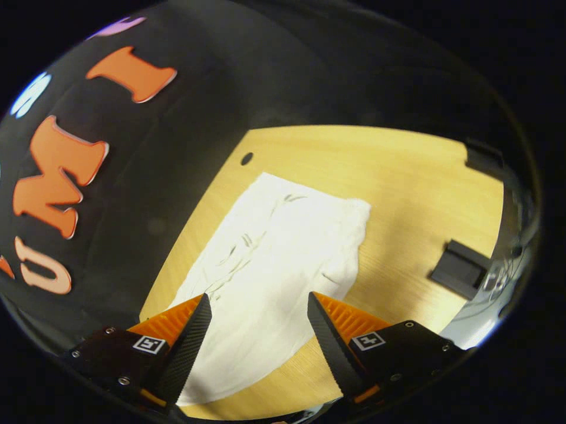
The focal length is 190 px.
(1) distance camera the spot at (121, 135)
Solution: 329 millimeters.
(2) ok so the spot at (378, 293) and the spot located at (270, 265), which one is further away from the camera in this shot
Solution: The spot located at (270, 265).
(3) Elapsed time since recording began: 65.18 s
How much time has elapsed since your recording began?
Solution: 65.18 s have elapsed since the recording began.
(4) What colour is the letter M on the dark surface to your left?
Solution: Orange
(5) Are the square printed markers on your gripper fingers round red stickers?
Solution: No, they're square black-and-white markers.
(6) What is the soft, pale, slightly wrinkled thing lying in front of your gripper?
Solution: It is a piece of white cloth or a garment.
